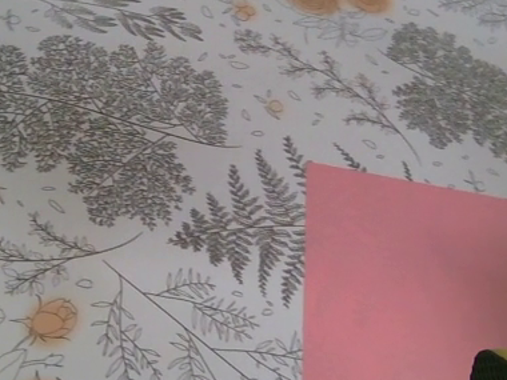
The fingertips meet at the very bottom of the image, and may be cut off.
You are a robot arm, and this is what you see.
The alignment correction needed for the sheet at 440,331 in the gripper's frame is 12.0cm right and 11.3cm down.
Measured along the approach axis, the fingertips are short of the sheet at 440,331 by 13.9cm.
